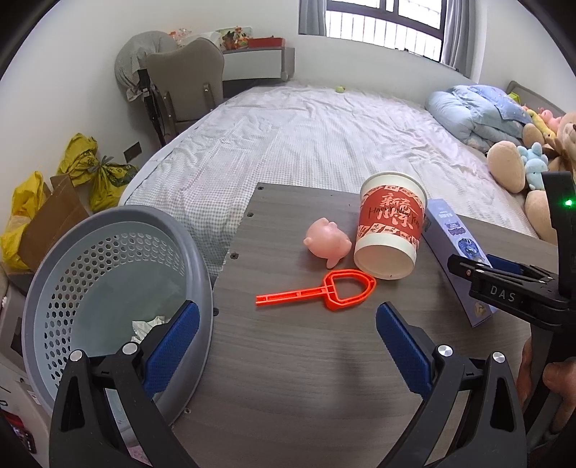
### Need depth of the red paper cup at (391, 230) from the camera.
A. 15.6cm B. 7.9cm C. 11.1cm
A

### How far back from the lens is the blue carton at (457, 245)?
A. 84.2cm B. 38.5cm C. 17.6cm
C

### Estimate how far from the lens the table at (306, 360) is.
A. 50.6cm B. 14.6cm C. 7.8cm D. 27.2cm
B

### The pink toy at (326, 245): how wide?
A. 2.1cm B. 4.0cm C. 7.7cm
B

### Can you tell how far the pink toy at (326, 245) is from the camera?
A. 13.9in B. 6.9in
B

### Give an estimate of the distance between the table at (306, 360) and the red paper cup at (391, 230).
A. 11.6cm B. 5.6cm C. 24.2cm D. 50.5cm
A

